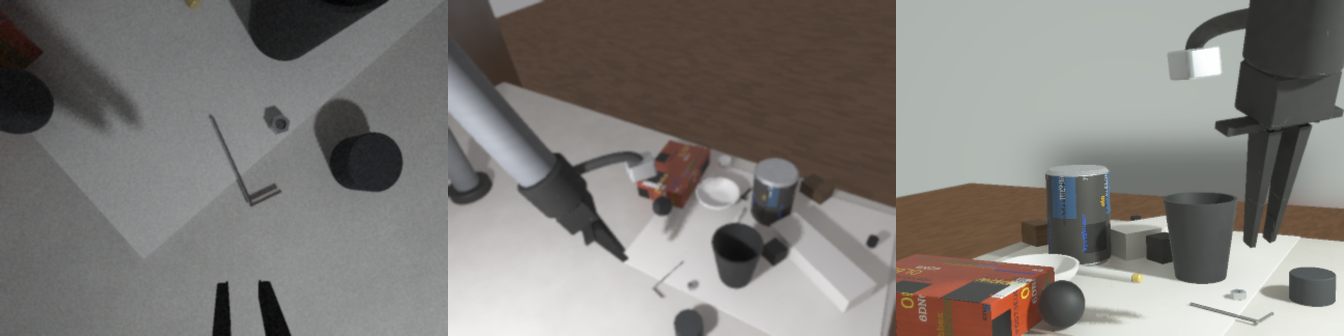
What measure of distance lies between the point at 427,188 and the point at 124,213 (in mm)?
239

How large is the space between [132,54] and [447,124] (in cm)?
25.7

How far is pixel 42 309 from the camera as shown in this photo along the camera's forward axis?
190 mm

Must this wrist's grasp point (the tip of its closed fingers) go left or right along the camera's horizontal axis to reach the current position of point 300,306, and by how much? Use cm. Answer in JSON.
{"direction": "right", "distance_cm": 5.0}

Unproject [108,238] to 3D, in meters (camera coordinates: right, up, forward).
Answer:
(-0.081, -0.050, 0.196)

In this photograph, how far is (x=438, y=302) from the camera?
0.741 ft

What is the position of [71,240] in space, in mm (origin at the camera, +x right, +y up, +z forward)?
(-106, -50, 193)

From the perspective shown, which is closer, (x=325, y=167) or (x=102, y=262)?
(x=102, y=262)

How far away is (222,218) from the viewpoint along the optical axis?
20.6cm

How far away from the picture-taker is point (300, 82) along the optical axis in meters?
0.213

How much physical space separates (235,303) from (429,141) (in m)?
0.202

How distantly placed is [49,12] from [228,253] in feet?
0.697

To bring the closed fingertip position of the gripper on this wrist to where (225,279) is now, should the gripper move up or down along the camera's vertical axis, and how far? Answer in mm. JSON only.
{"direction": "down", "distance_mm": 28}

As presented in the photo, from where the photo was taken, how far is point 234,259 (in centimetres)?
20.7

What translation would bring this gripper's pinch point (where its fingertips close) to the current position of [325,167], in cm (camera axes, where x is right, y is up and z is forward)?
(7.0, 5.5, 9.1)

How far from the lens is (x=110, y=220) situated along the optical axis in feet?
0.638

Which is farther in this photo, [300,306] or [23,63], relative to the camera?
[300,306]

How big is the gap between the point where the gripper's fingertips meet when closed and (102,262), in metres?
0.118

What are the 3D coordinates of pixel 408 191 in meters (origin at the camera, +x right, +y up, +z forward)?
(0.149, -0.019, 0.224)

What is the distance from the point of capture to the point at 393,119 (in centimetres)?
22.4

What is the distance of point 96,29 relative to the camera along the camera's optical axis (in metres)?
0.196

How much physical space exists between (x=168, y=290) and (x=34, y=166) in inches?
5.01

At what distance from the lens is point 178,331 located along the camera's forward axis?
0.201m

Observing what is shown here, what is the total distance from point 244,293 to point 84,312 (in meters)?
0.113
